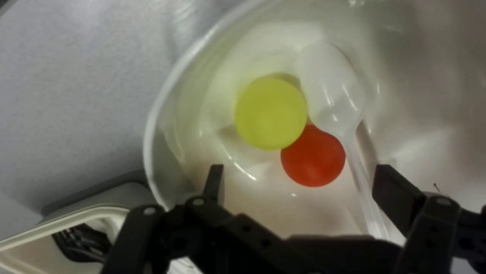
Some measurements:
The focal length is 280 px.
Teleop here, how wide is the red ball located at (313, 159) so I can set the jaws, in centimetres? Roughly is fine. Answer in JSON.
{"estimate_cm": 4}
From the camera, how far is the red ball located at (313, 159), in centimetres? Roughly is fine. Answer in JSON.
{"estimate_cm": 17}
